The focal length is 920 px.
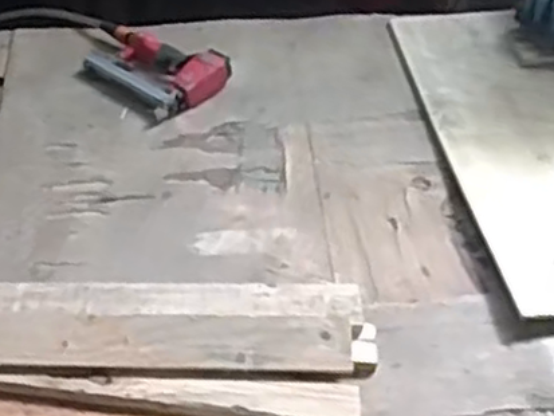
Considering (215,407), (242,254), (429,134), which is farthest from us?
(429,134)

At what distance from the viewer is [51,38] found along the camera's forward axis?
1439 mm

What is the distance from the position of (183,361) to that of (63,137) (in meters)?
0.44

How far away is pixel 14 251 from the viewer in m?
1.12

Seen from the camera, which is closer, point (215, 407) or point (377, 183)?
point (215, 407)

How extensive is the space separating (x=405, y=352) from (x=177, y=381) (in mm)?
256

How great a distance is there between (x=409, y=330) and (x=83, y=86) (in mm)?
604

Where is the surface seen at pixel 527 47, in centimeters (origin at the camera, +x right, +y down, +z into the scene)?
(37.5, -24.2, 141.1)

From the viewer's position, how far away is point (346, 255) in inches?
44.54

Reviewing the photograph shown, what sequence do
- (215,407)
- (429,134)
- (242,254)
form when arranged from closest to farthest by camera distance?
(215,407) → (242,254) → (429,134)

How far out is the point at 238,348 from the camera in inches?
38.43

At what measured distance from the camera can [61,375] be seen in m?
0.96

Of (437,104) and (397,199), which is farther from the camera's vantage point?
(437,104)

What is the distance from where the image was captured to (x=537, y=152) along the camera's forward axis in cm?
125.0

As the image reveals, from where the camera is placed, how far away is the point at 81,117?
1.30 meters

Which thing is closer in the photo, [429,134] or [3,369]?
[3,369]

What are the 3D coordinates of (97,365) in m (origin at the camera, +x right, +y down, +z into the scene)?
(-0.189, 0.165, 0.965)

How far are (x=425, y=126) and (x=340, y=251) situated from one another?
25.8cm

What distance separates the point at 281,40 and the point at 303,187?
323 mm

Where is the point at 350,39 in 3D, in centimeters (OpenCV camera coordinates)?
(11.4, -26.3, 144.0)

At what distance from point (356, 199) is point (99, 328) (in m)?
0.39

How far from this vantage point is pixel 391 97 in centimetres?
133.8

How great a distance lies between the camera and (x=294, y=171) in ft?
4.05
